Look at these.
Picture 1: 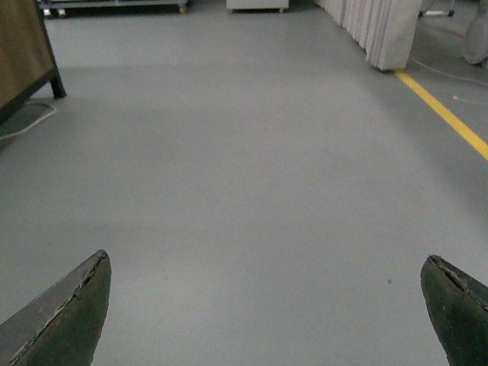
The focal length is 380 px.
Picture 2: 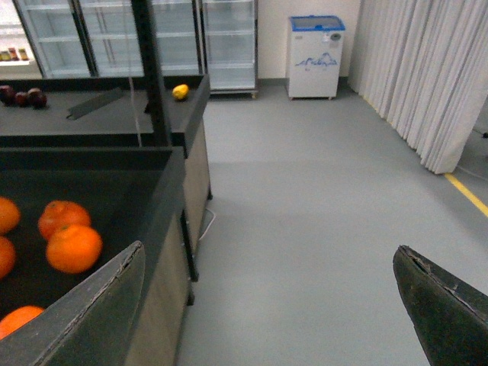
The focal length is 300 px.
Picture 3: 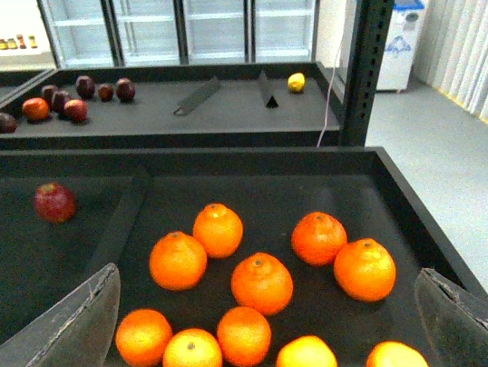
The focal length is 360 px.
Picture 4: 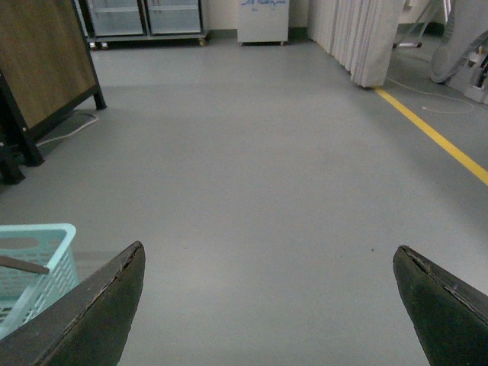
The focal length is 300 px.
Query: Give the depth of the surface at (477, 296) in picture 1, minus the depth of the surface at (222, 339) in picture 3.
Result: -38.9 cm.
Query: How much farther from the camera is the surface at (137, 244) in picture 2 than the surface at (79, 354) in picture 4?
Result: 3.0 cm.
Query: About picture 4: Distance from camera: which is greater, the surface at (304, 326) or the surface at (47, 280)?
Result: The surface at (304, 326).
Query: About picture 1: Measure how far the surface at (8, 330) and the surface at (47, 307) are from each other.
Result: 0.8 cm.
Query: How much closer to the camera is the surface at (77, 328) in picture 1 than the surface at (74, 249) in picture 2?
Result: 48.9 cm.
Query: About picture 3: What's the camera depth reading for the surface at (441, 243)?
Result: 61.9 cm.
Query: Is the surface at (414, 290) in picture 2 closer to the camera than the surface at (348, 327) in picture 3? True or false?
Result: True.
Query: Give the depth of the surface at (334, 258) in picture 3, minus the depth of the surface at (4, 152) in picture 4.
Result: -49.0 cm.
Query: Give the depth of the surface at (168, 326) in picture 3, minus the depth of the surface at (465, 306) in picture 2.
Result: 42.6 cm.
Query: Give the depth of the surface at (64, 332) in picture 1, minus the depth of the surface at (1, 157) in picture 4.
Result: -102.8 cm.
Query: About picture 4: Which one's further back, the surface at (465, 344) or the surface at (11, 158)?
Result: The surface at (11, 158).
